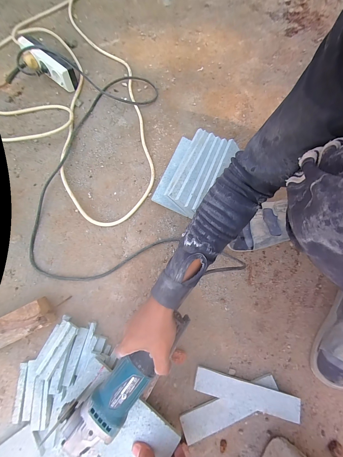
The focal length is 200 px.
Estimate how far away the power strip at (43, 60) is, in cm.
58.6
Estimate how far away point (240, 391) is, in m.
0.380
